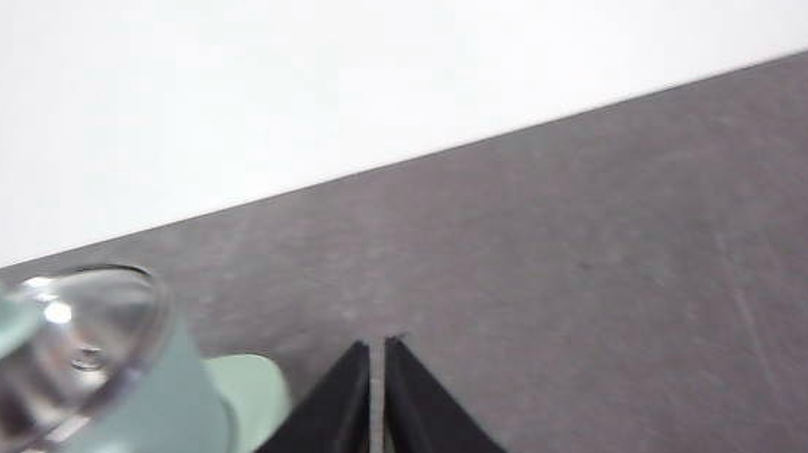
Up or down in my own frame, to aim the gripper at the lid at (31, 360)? down
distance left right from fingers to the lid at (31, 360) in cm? left: 15.7
